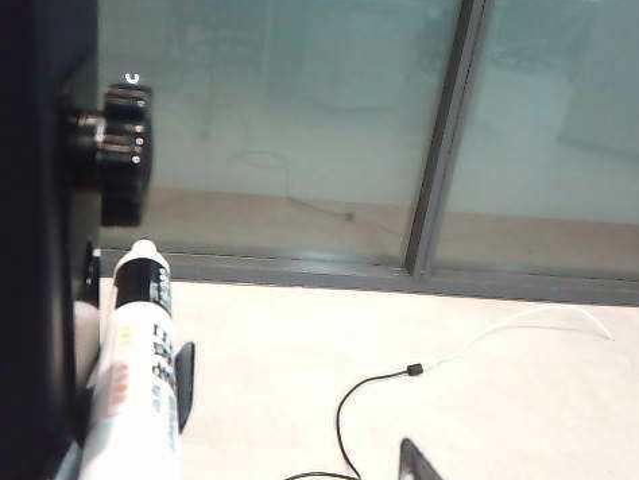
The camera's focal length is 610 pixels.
Range to the marker pen at 138,441? -> ~0.3 feet
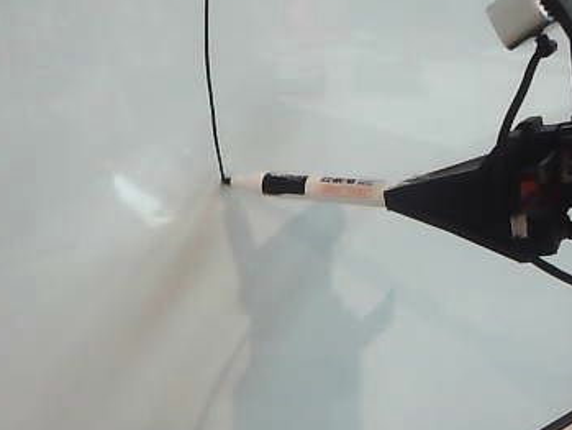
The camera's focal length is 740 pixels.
Range to the spot at 333,160? -> ~1.7 feet
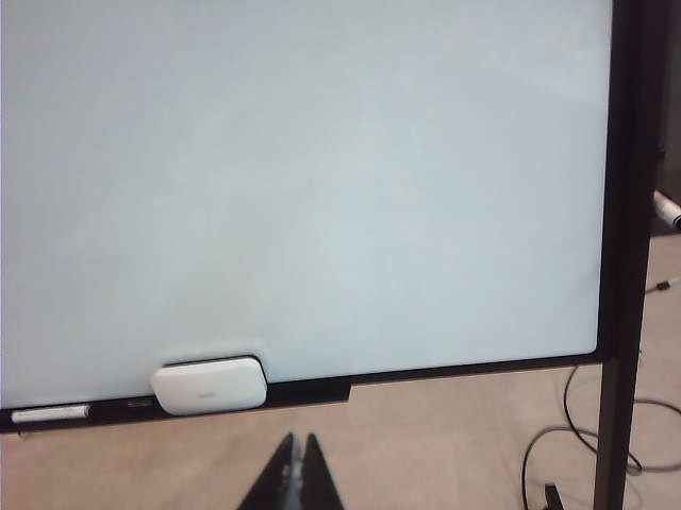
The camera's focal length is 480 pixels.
Range to the spot at 52,114? -> ~1.5 feet
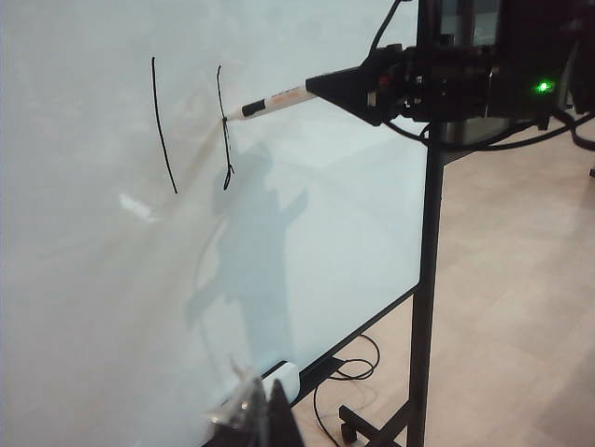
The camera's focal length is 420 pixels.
Range to the spot at 282,276? -> ~1.9 feet
